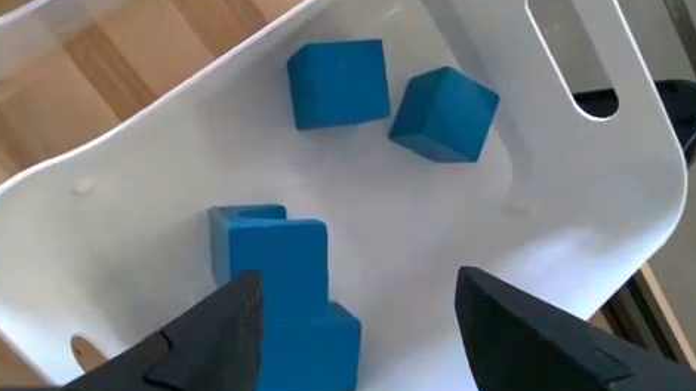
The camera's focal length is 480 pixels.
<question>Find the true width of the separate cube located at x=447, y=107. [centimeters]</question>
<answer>The separate cube located at x=447, y=107: about 3.8 centimeters.</answer>
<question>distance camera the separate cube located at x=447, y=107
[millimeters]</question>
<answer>Estimated at 191 millimeters.</answer>
